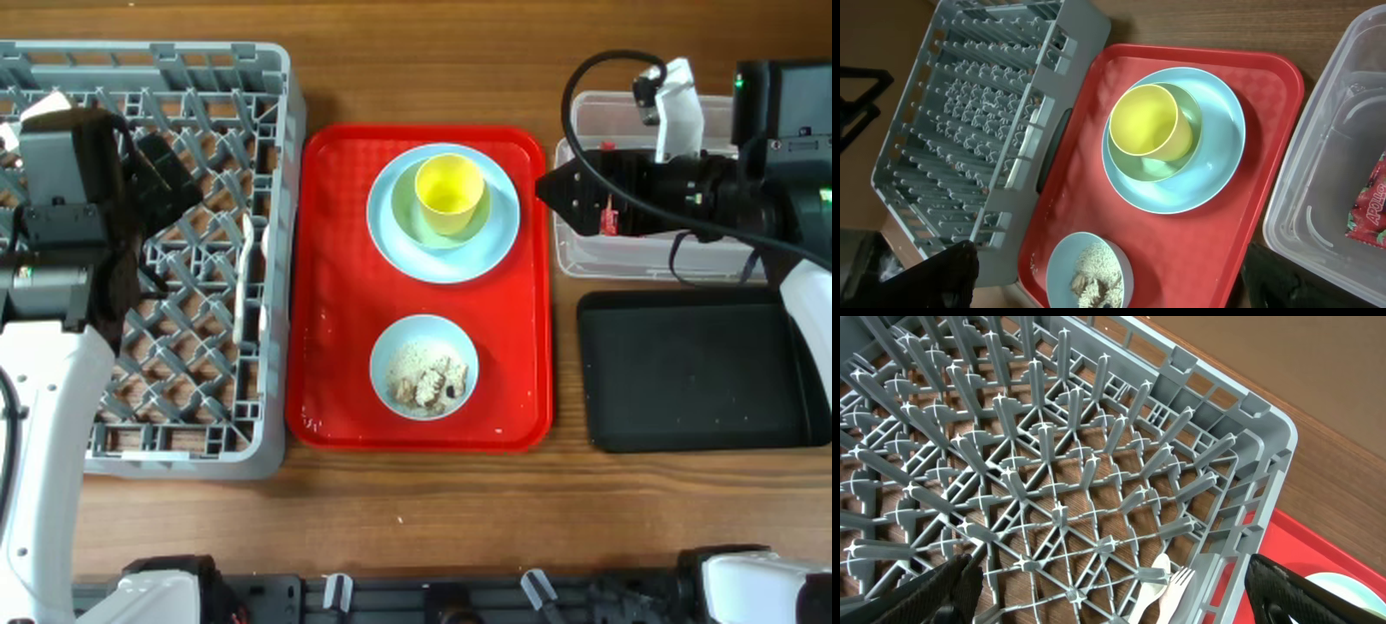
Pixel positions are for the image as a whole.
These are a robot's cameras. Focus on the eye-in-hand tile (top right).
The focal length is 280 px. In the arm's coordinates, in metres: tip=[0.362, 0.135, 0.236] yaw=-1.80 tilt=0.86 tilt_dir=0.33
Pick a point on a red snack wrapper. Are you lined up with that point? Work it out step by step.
Red snack wrapper: pixel (1368, 205)
Going straight down, the gripper lands at: (1230, 238)
Gap right in the image ≈ 0.114 m
Gap up in the image ≈ 0.030 m
Image right, in the arm's axes = (cos(yaw), sin(yaw)) = (cos(-1.80), sin(-1.80)) = (-0.227, -0.974)
Image up, in the arm's axes = (-sin(yaw), cos(yaw)) = (0.974, -0.227)
Move = gap right × image right + gap up × image up = 0.114 × (-0.227, -0.974) + 0.030 × (0.974, -0.227) = (0.003, -0.118) m
Target = tip + move = (0.362, 0.135) + (0.003, -0.118) = (0.365, 0.017) m
Length of the move = √(0.003² + (-0.118)²) = 0.118 m
Lined up (within 0.02 m)? 0.118 ≥ 0.02, so no
